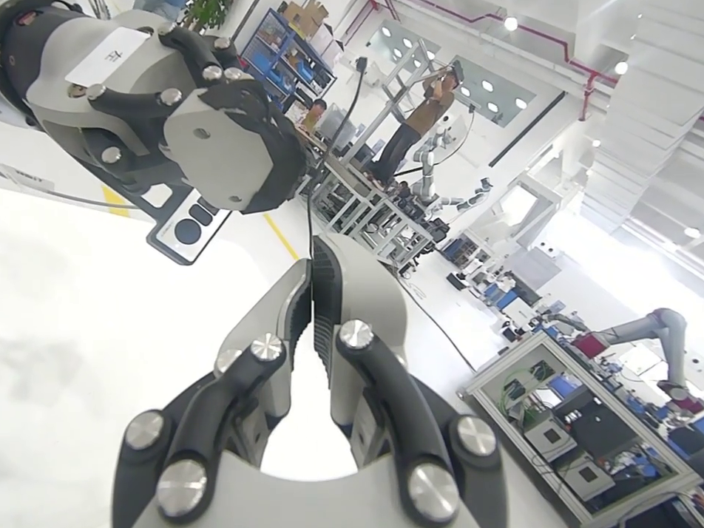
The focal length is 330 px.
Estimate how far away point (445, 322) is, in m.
4.47
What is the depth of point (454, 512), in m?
0.05
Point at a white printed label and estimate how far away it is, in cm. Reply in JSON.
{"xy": [119, 46], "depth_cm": 14.9}
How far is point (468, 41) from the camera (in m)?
6.25
